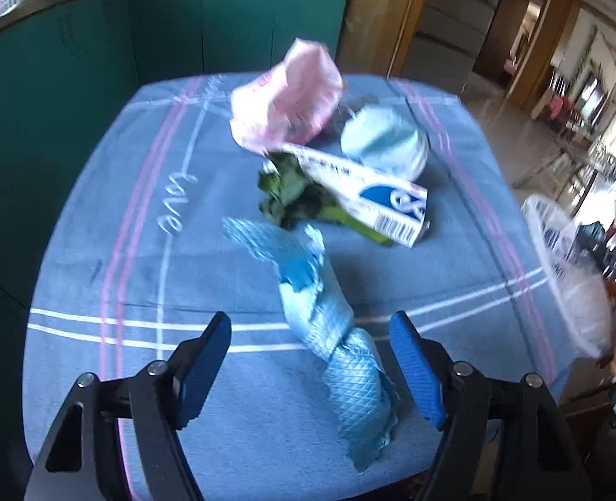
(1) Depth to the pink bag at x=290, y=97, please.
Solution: 23.1 cm from the camera.
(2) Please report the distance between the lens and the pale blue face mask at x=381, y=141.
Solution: Depth: 19.6 cm.
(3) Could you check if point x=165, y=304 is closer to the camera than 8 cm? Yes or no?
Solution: No.
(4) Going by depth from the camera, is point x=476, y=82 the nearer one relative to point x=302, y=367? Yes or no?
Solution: No.
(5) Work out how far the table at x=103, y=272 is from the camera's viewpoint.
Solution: It's about 15.9 cm away.
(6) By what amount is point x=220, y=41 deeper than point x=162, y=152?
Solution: Point x=220, y=41 sits 91.5 cm further back.
